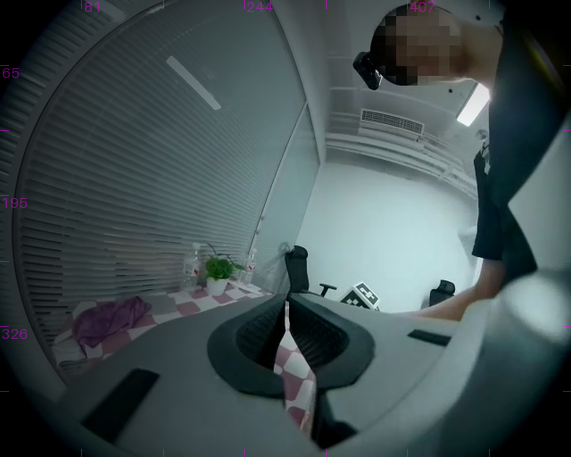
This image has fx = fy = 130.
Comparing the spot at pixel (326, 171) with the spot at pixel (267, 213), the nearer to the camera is the spot at pixel (267, 213).
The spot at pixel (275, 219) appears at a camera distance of 125 cm.
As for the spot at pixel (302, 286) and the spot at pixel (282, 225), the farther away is the spot at pixel (302, 286).
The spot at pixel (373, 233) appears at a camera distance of 193 cm.
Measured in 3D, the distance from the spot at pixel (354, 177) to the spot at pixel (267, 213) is 180 cm.
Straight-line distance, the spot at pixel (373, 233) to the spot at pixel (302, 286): 140 cm.
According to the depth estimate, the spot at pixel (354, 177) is 206 cm from the camera.
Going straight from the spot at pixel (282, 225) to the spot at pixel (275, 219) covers 21 cm.
